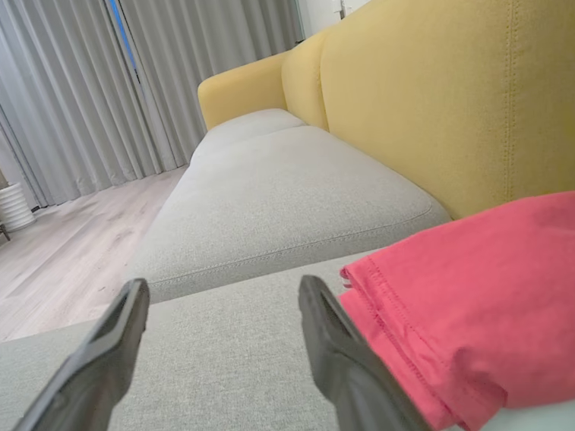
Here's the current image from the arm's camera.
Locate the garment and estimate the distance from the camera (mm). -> 530,291, 199mm
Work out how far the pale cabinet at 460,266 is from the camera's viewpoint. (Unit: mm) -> pale cabinet not found
